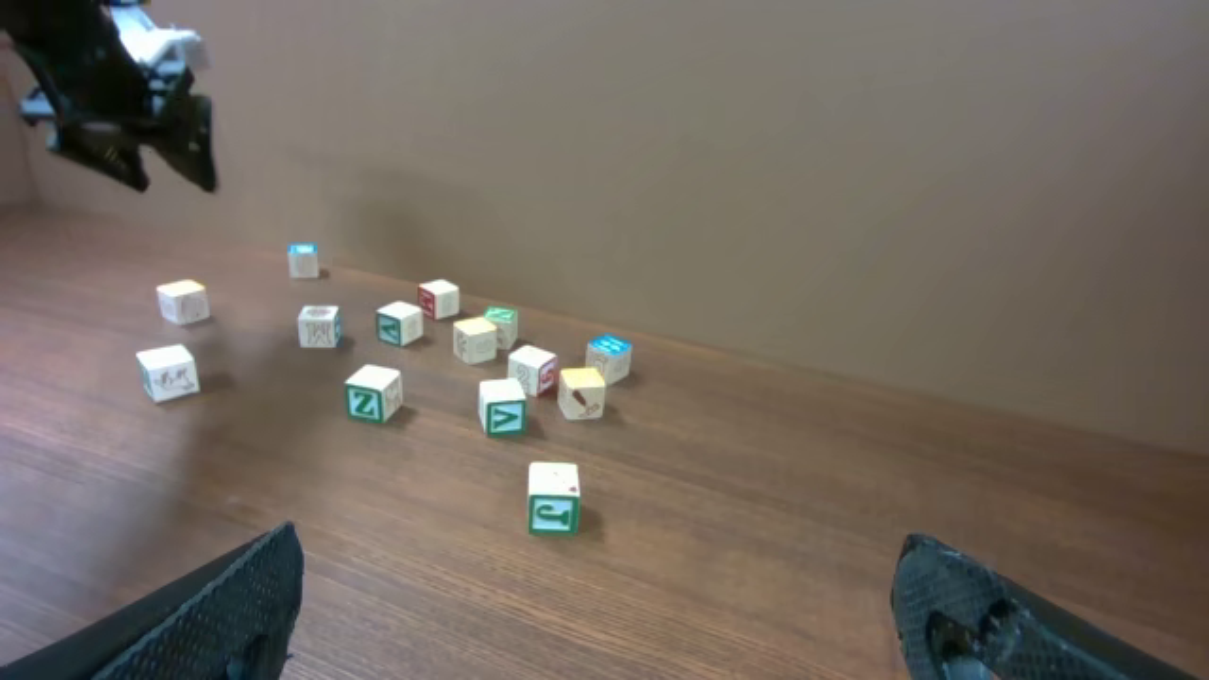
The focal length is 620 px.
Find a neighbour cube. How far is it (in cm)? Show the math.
Location: (374, 384)
Edges: (374, 365), (374, 422)
Span in pixels = 422 − 365 = 57 px
Real span ≈ 4.2 cm
Depth = focal length × real span ÷ span in pixels = 620 × 4.2 ÷ 57 = 45.7 cm
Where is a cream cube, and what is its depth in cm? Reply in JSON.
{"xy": [182, 295], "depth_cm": 55.1}
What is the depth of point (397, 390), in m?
0.46
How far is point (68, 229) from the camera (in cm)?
76.1
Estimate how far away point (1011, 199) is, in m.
0.50
